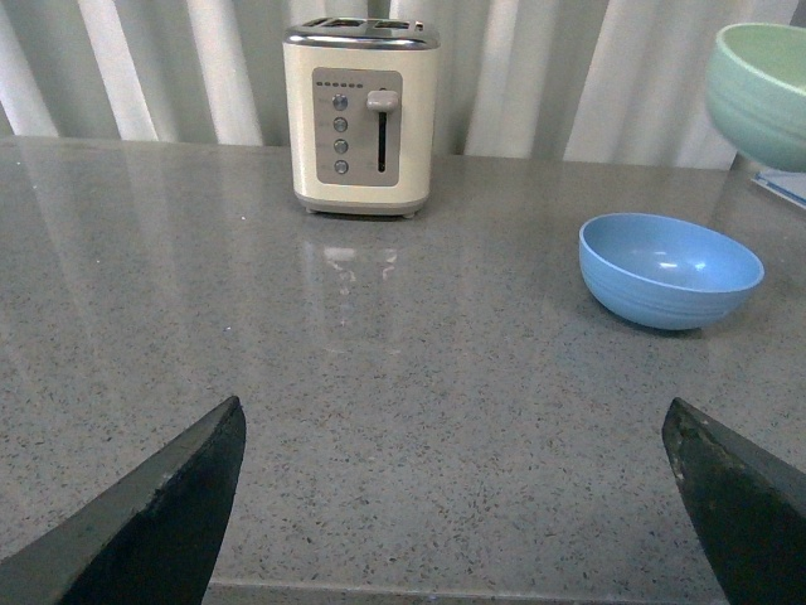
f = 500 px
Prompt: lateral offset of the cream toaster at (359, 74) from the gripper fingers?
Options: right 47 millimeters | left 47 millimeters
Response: left 47 millimeters

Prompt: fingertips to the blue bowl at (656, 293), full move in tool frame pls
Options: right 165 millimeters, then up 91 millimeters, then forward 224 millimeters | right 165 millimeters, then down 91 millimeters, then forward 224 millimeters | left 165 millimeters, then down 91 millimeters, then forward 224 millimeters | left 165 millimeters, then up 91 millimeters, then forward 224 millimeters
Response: right 165 millimeters, then down 91 millimeters, then forward 224 millimeters

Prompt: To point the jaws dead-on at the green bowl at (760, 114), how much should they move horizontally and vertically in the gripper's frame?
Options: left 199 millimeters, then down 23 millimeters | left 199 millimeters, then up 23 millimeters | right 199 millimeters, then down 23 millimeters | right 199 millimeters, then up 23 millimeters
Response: right 199 millimeters, then up 23 millimeters

